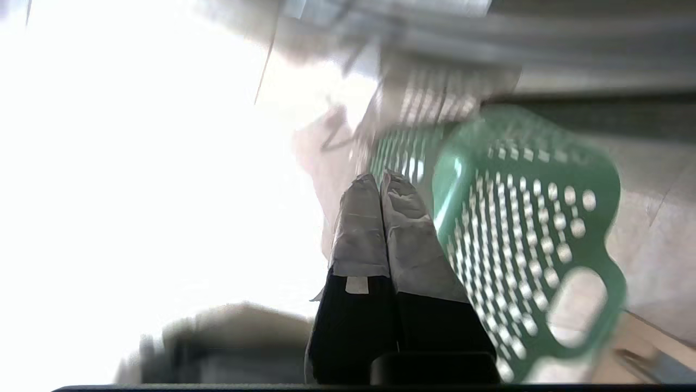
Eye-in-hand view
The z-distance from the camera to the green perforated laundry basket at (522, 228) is 576 millimeters.
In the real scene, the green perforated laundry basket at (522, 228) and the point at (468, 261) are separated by 130 millimeters, point to point.
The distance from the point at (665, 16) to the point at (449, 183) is 497 millimeters.
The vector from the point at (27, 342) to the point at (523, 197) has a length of 898 millimeters.
